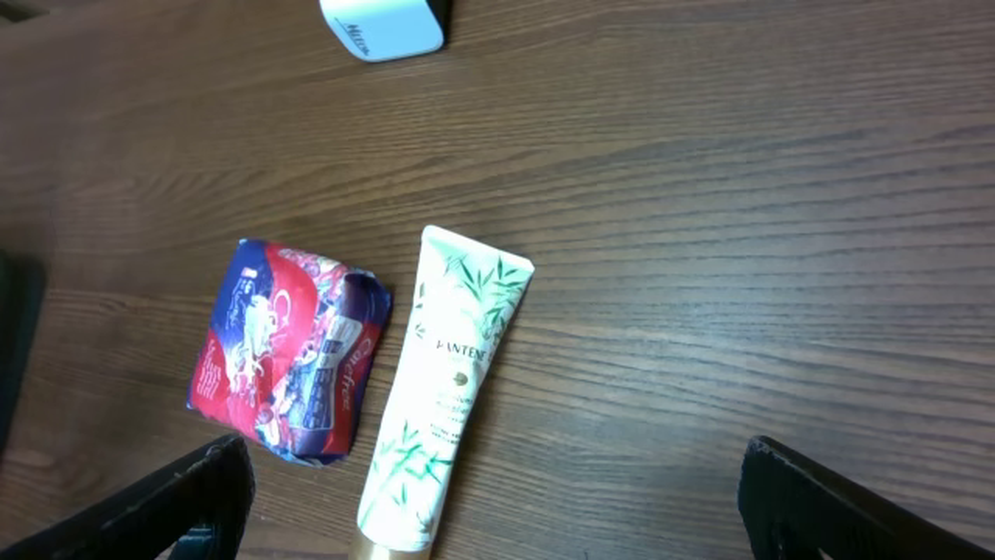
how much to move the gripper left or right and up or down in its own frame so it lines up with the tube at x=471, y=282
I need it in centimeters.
Left by 1.4 centimeters, down by 5.7 centimeters.

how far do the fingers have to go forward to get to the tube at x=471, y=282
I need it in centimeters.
Approximately 20.3 centimeters.

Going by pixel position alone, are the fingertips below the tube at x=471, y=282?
Yes.

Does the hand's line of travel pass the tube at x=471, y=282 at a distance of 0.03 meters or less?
No.

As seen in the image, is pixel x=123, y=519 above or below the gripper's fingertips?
Below.

